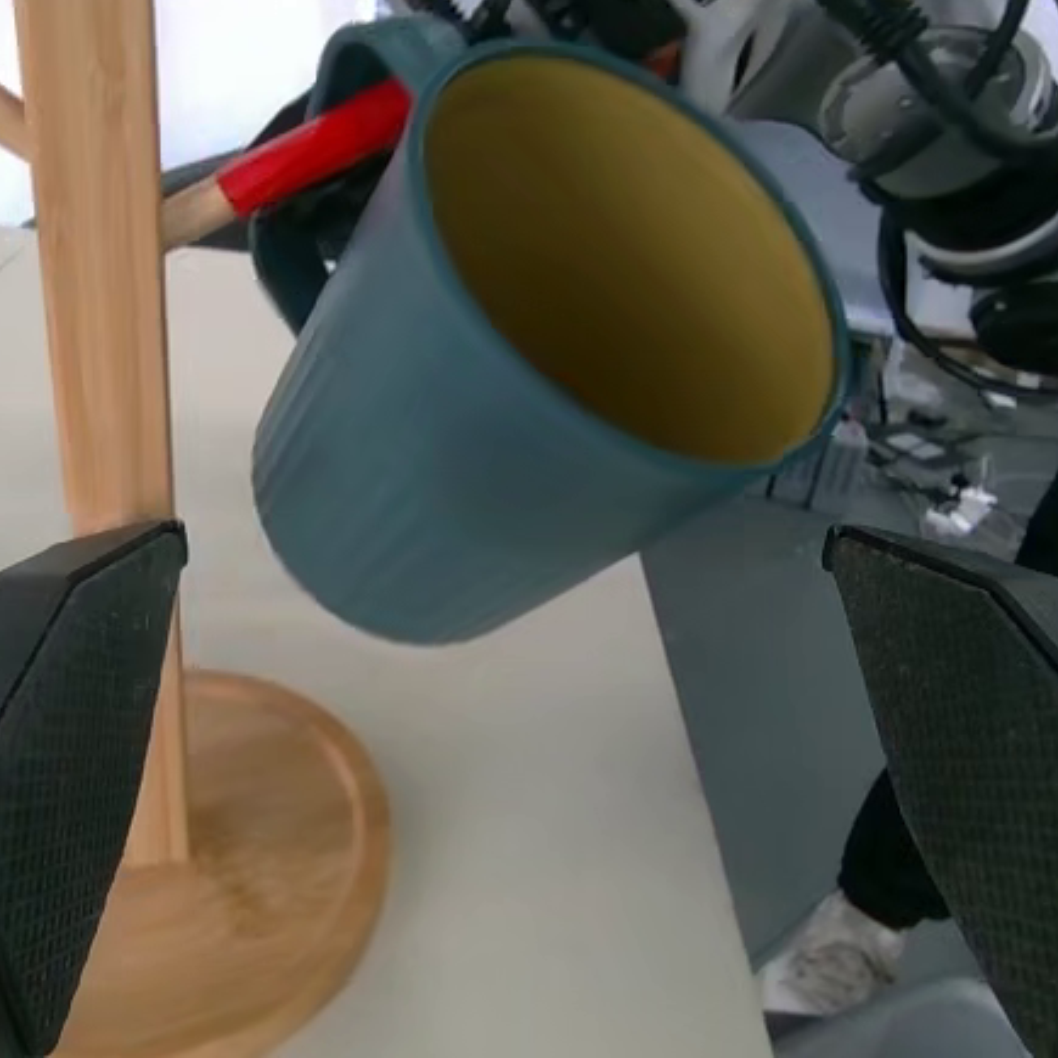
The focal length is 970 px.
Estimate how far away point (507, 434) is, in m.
0.129
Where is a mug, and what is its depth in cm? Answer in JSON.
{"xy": [499, 400], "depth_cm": 12.6}
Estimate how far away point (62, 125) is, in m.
0.155
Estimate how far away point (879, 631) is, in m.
0.093
